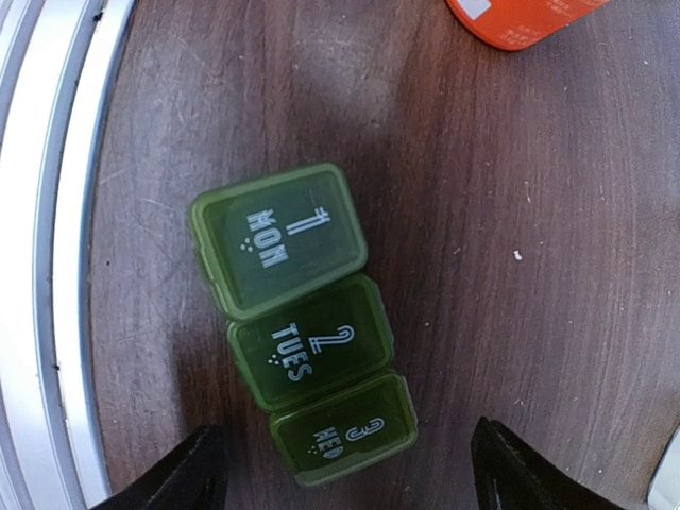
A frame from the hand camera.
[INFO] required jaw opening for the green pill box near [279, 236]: 1 inch.
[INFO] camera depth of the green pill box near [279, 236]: 3 inches.
